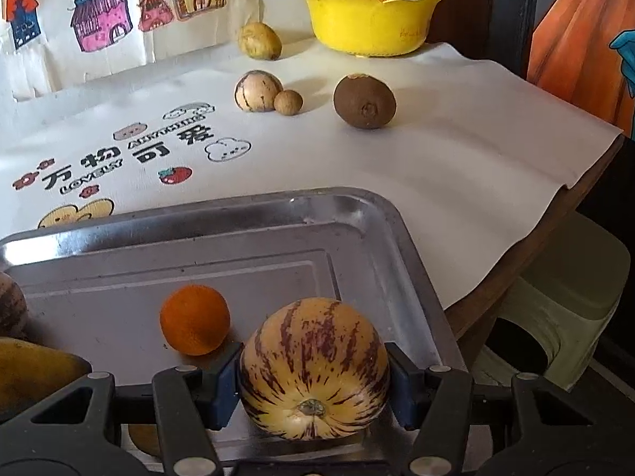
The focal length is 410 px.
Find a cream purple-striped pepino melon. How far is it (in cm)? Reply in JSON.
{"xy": [313, 368], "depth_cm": 10.9}
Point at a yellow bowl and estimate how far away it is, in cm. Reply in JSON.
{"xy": [352, 23], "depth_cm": 47.1}
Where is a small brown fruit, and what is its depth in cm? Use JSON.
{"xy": [364, 101], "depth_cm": 33.3}
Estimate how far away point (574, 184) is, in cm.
29.5
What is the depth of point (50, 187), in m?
0.320
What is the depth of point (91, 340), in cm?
19.7
